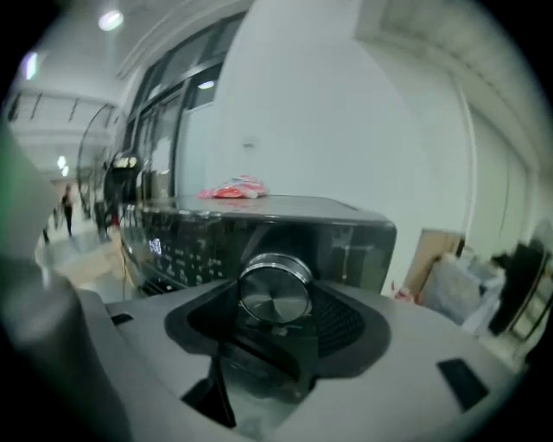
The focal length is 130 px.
Prompt: How far do you reckon the surface at x=270, y=249 is from the silver dial at x=275, y=289?
Response: Approx. 0.030 meters

Prompt: Please report the distance between the lens and the surface at x=190, y=111.
Response: Approx. 1.277 meters

Prompt: the camera and the silver dial at x=275, y=289 less than 0.04 meters apart?
Response: No

Prompt: How much distance separates the camera from the surface at x=270, y=249?
Response: Approx. 0.099 meters

